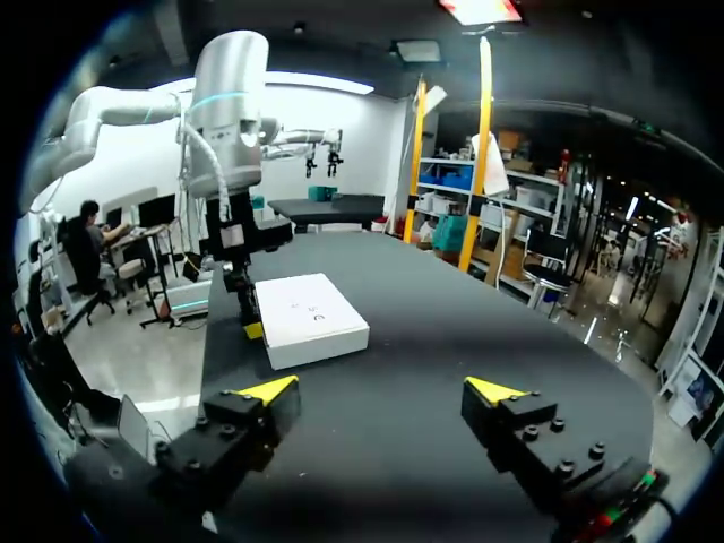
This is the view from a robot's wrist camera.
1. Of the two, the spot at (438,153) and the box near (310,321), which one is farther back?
The spot at (438,153).
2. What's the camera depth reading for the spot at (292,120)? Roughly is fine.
2480 mm.
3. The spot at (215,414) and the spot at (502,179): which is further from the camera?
The spot at (502,179).
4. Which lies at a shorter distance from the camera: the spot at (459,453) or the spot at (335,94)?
The spot at (459,453).
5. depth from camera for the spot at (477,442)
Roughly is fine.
209 mm.
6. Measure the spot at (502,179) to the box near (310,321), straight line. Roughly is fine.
769 mm.
